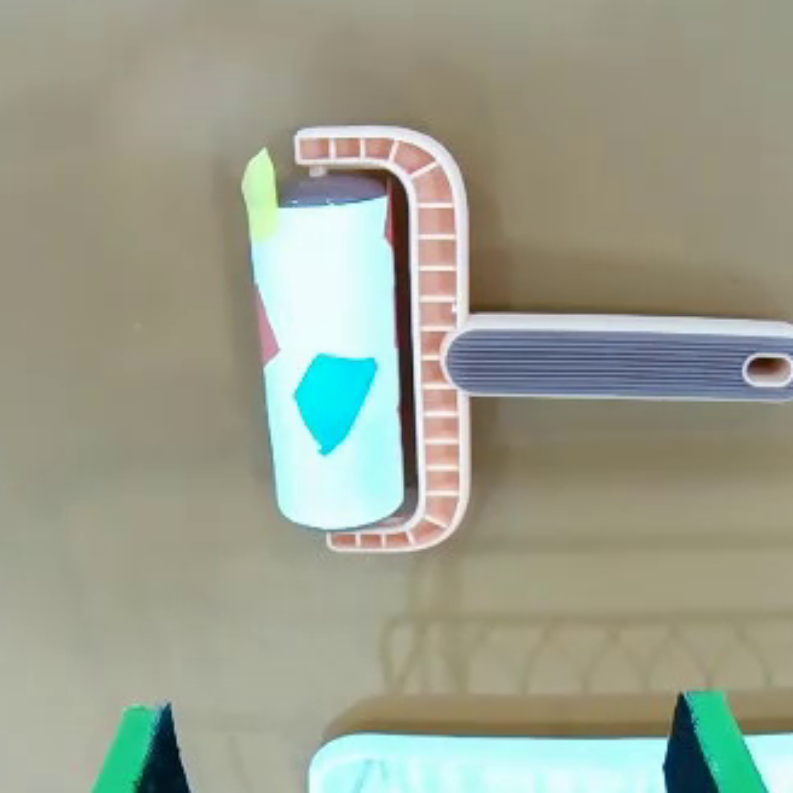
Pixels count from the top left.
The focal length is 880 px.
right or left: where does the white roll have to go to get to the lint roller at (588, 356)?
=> Right.
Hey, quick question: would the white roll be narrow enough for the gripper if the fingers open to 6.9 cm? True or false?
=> True.
